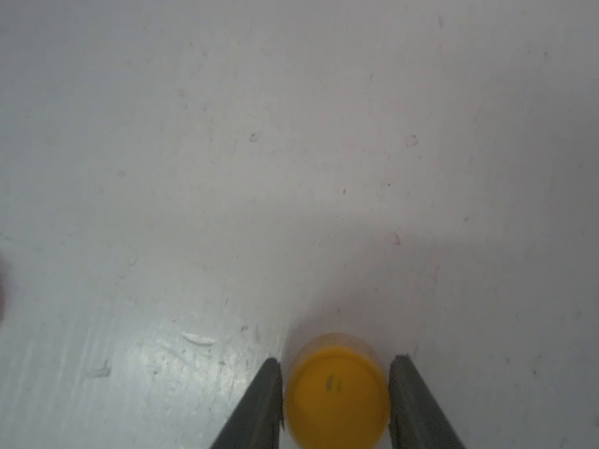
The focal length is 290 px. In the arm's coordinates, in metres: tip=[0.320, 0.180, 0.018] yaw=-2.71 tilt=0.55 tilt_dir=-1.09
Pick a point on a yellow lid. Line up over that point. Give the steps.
Yellow lid: at (335, 398)
Where the gripper would land: (336, 375)
Gap right in the image ≈ 0.000 m
Gap up in the image ≈ -0.003 m
Image right, in the arm's axes = (cos(yaw), sin(yaw)) = (cos(-2.71), sin(-2.71)) = (-0.908, -0.418)
Image up, in the arm's axes = (-sin(yaw), cos(yaw)) = (0.418, -0.908)
Move = gap right × image right + gap up × image up = 0.000 × (-0.908, -0.418) + (-0.003) × (0.418, -0.908) = (-0.001, 0.003) m
New position = tip + move = (0.320, 0.180) + (-0.001, 0.003) = (0.319, 0.183) m
Length of the move = √((-0.001)² + 0.003²) = 0.003 m
Lined up to begin with (within 0.02 m)? 0.003 < 0.02, so yes
